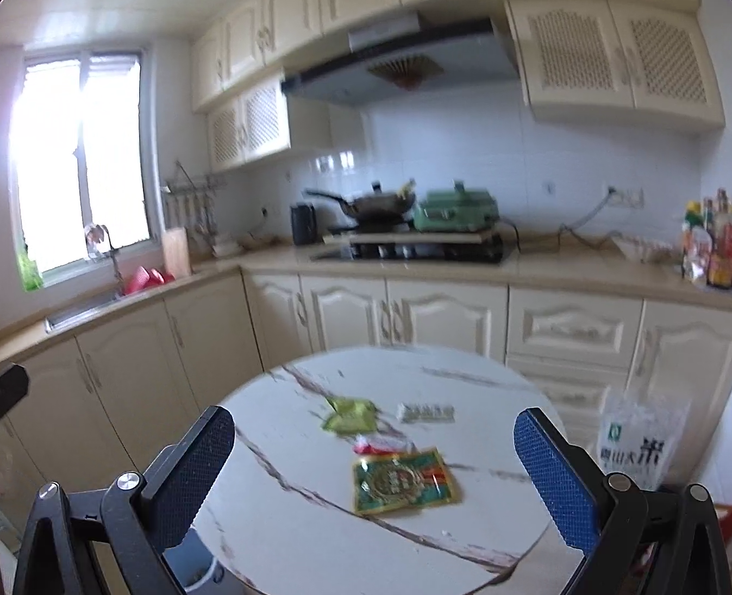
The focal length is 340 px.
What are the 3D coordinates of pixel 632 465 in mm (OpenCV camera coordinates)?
(833, 514, 700)

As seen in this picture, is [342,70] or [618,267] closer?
[618,267]

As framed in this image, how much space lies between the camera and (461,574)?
0.234 meters

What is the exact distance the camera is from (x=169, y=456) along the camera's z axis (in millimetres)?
75

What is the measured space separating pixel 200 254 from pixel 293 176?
77.7 cm

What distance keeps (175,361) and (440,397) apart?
126.7 cm

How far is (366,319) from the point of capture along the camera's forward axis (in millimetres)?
1264

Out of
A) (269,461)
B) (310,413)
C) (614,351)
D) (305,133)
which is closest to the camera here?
(269,461)

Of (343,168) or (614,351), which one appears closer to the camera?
(614,351)

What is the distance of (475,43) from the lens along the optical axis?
0.838 meters

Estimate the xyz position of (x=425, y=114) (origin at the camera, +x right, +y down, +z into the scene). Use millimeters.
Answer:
(282, -892, 1441)

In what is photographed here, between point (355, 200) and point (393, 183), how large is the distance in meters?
0.420

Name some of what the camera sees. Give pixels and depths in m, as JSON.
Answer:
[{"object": "crumpled light green wrapper", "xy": [350, 414], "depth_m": 0.512}, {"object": "round white marble table", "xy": [321, 560], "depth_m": 0.269}, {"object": "white plastic bag", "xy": [638, 440], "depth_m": 0.687}, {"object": "white strip", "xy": [425, 413], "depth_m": 0.504}, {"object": "small red wrapper", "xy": [375, 443], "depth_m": 0.447}]

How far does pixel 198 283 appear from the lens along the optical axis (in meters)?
1.408

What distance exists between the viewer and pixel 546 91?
857 mm

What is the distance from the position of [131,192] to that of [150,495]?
2.250 meters

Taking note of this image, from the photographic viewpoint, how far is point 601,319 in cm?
78.5

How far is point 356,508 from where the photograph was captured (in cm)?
33.6
